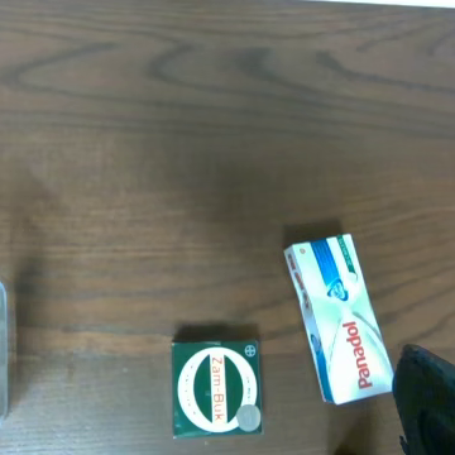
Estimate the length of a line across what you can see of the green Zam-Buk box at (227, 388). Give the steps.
Real size ~ 6.1 cm
Endpoints: (173, 390), (259, 387)
Size in pixels = sqrt((259 - 173)**2 + (390 - 387)**2) = 86 px
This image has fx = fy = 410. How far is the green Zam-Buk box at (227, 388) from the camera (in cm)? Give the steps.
Depth = focal length * real size / size in pixels = 410 * 6.1 / 86 = 29.1 cm
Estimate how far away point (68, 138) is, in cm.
35.5
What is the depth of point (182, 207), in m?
0.348
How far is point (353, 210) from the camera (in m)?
0.362
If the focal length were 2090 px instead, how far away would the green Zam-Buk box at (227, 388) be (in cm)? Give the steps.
Depth = focal length * real size / size in pixels = 2090 * 6.1 / 86 = 148.2 cm
